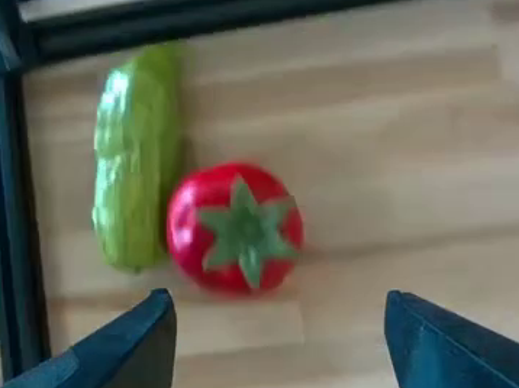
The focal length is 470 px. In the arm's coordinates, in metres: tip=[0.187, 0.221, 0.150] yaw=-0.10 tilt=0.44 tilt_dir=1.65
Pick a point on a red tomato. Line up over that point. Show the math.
Red tomato: pixel (234, 226)
Where the gripper would land: (283, 286)
Offset right in the image ≈ -0.022 m
Offset up in the image ≈ 0.030 m
Image right, in the arm's axes = (cos(yaw), sin(yaw)) = (cos(-0.10), sin(-0.10)) = (0.995, -0.100)
Image up, in the arm's axes = (-sin(yaw), cos(yaw)) = (0.100, 0.995)
Move = offset right × image right + offset up × image up = -0.022 × (0.995, -0.100) + 0.030 × (0.100, 0.995) = (-0.019, 0.032) m
Goal = tip + move = (0.187, 0.221) + (-0.019, 0.032) = (0.168, 0.253) m
Distance to move = √((-0.019)² + 0.032²) = 0.037 m
Lined up to begin with (within 0.02 m)? 0.037 ≥ 0.02, so no
